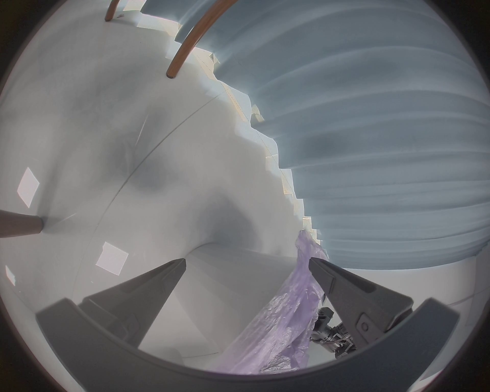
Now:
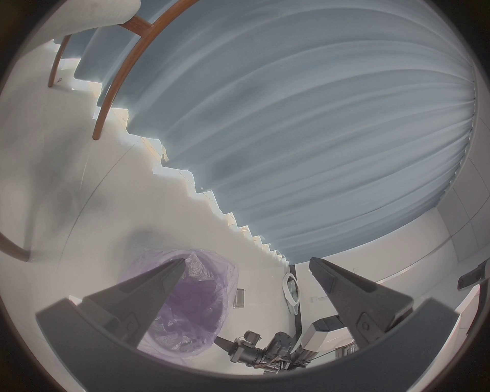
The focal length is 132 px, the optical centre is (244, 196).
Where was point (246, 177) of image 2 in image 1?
[339, 164]
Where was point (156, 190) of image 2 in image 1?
[238, 155]
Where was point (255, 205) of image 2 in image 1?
[334, 198]
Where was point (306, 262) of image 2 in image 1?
hidden
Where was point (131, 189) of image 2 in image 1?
[211, 147]
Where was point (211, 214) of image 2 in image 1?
[283, 196]
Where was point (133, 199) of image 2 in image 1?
[212, 161]
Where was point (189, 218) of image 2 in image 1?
[264, 195]
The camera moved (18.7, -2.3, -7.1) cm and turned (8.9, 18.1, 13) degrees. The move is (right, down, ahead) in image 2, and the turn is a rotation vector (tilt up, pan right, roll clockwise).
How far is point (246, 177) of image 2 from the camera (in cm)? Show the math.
In image 1: (339, 164)
Lens distortion: too large to triangulate
Estimated depth ≈ 65.0 cm
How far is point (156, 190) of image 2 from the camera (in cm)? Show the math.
In image 1: (238, 155)
Lens distortion: too large to triangulate
Estimated depth ≈ 49.3 cm
